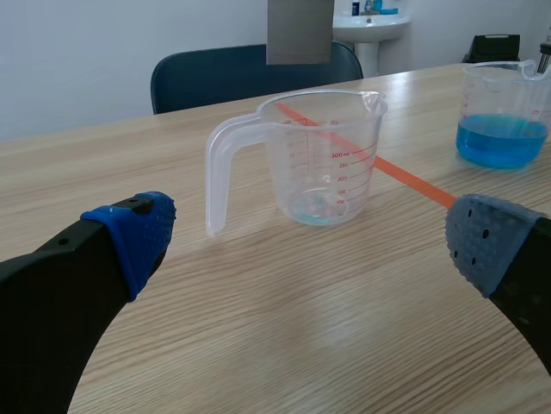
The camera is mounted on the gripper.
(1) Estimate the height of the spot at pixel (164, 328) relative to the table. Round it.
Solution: ~0 inches.
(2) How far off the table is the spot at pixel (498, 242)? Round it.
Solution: ~4 inches.
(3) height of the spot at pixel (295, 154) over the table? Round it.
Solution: ~3 inches.
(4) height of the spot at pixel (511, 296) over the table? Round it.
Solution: ~4 inches.
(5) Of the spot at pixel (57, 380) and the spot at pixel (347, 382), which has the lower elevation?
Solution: The spot at pixel (347, 382).
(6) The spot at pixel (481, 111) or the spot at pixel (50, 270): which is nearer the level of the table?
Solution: The spot at pixel (481, 111).
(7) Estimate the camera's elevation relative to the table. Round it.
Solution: ~6 inches.
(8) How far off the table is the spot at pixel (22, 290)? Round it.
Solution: ~5 inches.
